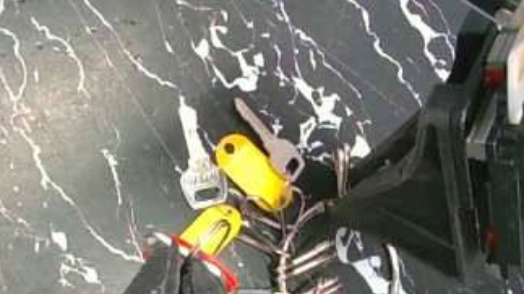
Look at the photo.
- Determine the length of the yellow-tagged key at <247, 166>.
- 51 millimetres
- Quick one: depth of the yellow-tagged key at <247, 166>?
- 333 millimetres
